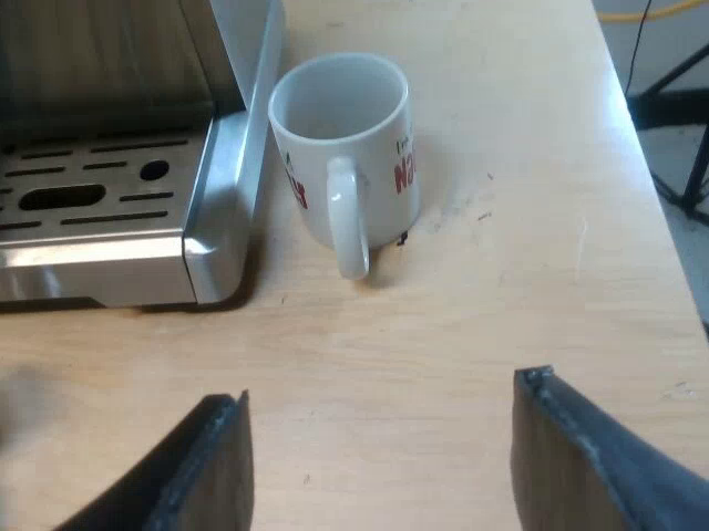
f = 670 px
What's the z-distance of the white mug at (343, 155) from the camera? Use a full sentence.
Answer:
In camera coordinates, the white mug at (343, 155) has a depth of 14.4 in.
I need to know which of the spot at pixel (606, 407) and the spot at pixel (8, 346) is farther from the camera. Use a full sentence.
Answer:
Given the spot at pixel (606, 407) and the spot at pixel (8, 346), the farther one from the lens is the spot at pixel (8, 346).
Which of these two is further from the camera: the spot at pixel (394, 248), the spot at pixel (657, 330)? Use a full sentence.
Answer:
Given the spot at pixel (394, 248) and the spot at pixel (657, 330), the farther one from the lens is the spot at pixel (394, 248).
In this photo, does the spot at pixel (248, 158) lie less than 20 in from the point the shot was taken from? Yes or no?
Answer:
Yes
How far does the white mug at (343, 155) sit from the spot at pixel (573, 103)? Use a full sentence.
Answer:
From the spot at pixel (573, 103) to the white mug at (343, 155) it is 8.5 in.
Let me check the distance from the spot at pixel (8, 346) to the spot at pixel (249, 319). Use a full sentence.
Answer:
A straight line from the spot at pixel (8, 346) to the spot at pixel (249, 319) would be 6.0 in long.
